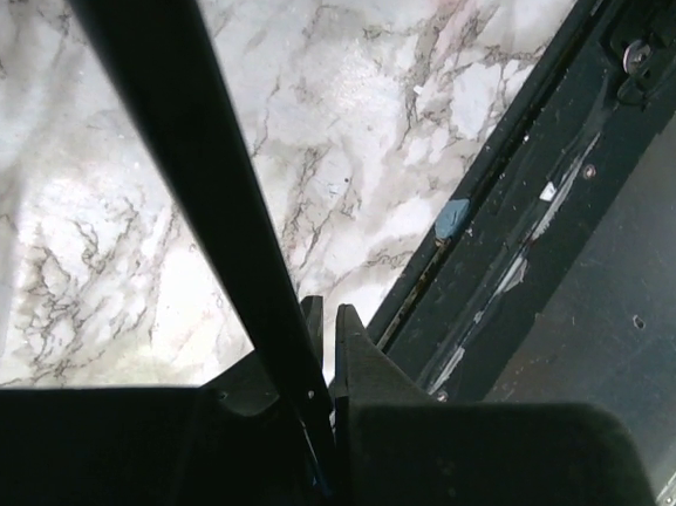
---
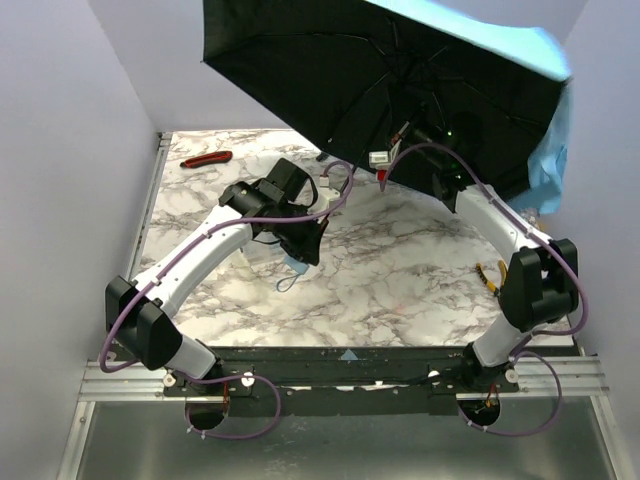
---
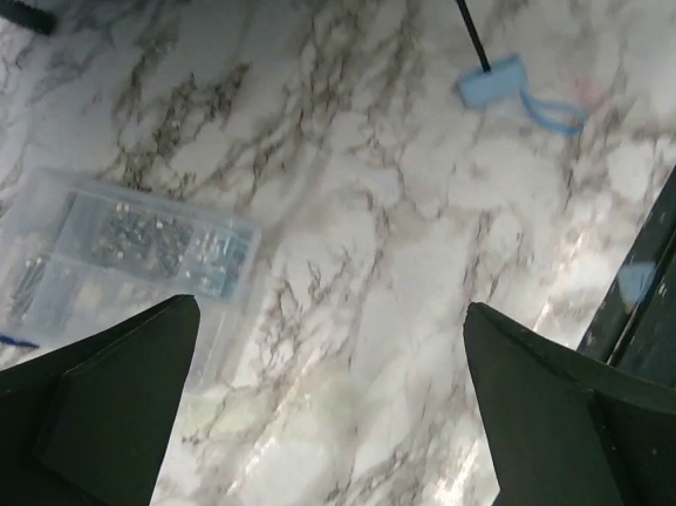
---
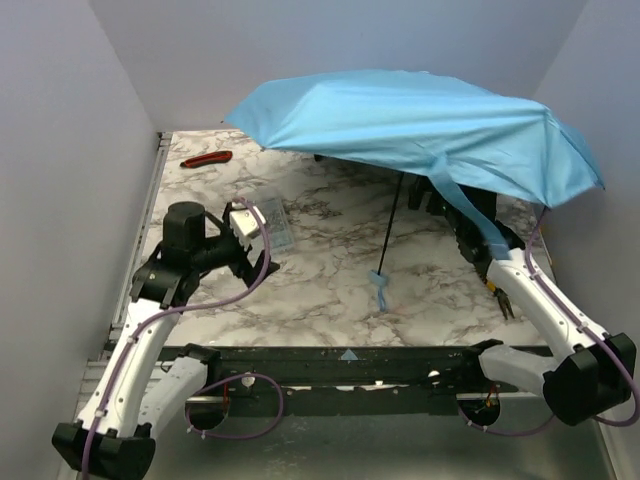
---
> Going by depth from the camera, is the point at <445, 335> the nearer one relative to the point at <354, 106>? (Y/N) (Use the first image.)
N.
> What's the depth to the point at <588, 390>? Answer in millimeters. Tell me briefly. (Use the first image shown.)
Roughly 488 mm.
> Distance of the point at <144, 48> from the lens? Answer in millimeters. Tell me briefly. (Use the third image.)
Somewhere near 455 mm.
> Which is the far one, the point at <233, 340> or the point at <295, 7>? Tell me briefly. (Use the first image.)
The point at <233, 340> is further away.
